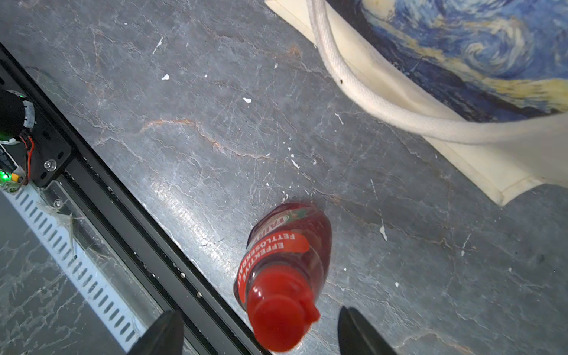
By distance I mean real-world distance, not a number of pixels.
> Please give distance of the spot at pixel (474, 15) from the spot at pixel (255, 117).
0.214 m or so.
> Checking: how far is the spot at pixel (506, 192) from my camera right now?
Its depth is about 0.293 m.
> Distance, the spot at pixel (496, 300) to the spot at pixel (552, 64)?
roughly 0.235 m
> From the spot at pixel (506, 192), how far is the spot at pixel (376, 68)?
About 0.188 m.
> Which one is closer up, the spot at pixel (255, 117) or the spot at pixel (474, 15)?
The spot at pixel (474, 15), I think.
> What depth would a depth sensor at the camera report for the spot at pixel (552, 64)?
About 0.167 m from the camera.
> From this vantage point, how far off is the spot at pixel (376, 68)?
Roughly 0.305 m from the viewpoint.
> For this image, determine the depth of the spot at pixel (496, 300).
Close to 0.293 m.
